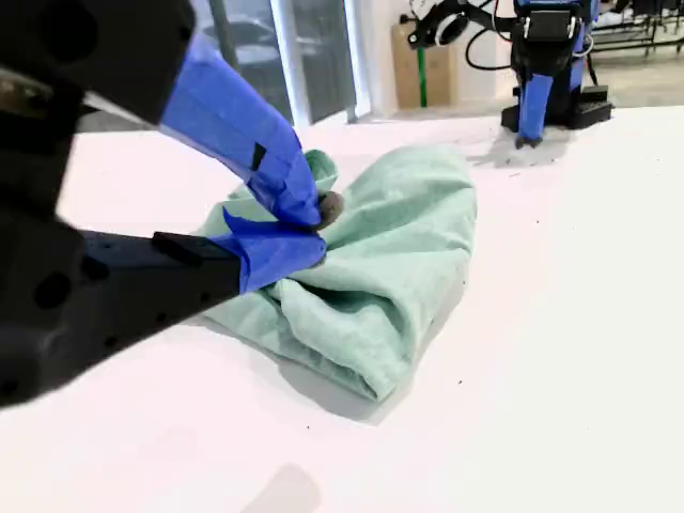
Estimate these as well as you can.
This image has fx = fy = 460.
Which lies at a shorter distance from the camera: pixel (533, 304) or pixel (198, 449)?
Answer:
pixel (198, 449)
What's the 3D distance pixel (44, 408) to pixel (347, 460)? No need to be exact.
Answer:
I get 0.11 m.
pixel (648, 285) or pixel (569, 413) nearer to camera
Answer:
Pixel (569, 413) is closer.
